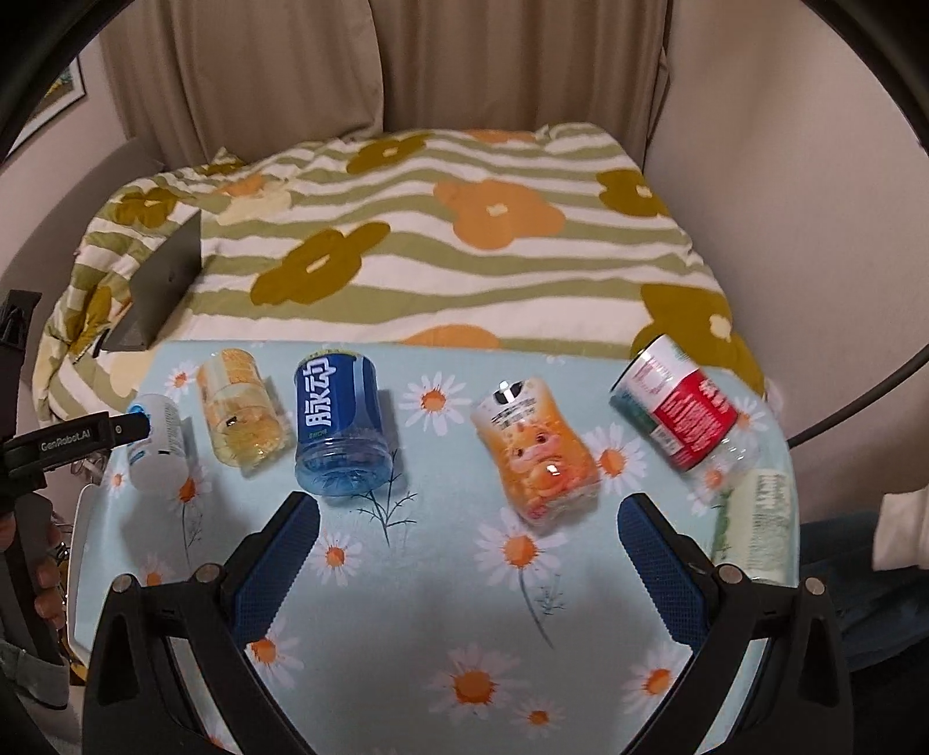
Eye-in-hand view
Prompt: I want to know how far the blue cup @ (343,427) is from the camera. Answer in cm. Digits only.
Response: 20.7

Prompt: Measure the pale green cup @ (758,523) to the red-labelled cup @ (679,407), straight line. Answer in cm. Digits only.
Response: 10.5

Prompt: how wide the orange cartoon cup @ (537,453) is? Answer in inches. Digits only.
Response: 2.0

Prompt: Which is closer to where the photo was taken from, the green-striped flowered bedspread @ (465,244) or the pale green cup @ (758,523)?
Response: pale green cup

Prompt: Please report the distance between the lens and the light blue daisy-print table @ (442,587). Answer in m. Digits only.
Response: 0.214

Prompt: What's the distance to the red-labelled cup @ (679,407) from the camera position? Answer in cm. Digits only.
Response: 22.0

